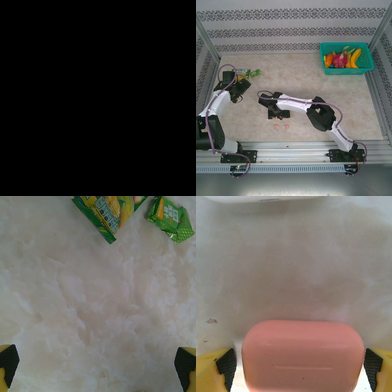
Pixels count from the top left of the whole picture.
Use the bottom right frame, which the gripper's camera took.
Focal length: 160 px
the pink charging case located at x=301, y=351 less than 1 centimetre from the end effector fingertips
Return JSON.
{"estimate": false}
